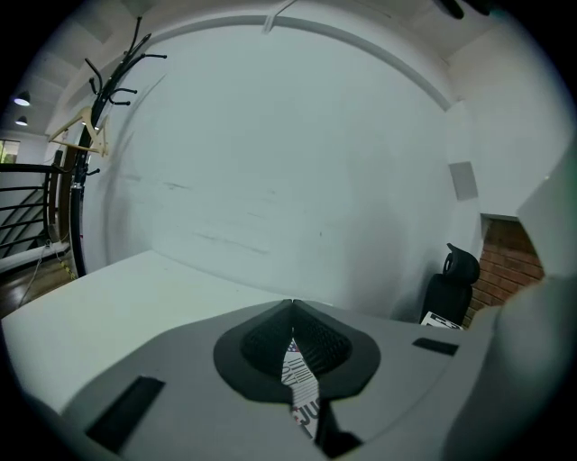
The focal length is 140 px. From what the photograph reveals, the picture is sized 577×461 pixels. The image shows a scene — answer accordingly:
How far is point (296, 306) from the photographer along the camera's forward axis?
97mm

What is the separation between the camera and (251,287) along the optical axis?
457mm

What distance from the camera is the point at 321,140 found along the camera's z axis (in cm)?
42.4

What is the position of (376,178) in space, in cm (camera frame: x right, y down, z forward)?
(33.3, -20.6, 45.9)

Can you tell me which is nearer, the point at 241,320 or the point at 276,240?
the point at 241,320

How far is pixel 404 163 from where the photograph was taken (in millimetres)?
461

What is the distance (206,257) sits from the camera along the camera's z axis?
0.453 meters

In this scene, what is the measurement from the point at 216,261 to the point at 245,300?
18.1cm

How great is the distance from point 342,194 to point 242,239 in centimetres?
38.0

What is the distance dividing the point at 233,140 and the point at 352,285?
71.9 centimetres

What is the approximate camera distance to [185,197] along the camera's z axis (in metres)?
0.418

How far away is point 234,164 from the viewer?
41.6 cm

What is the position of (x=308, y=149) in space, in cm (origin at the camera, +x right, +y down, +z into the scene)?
(6.3, -28.3, 42.7)

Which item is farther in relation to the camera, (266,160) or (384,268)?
(384,268)

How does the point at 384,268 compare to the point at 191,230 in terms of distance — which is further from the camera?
the point at 384,268

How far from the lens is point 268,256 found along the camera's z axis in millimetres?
467

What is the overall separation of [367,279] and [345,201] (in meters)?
0.341

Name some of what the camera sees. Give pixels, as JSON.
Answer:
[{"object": "coat rack", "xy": [112, 77]}, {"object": "book", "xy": [300, 386]}]
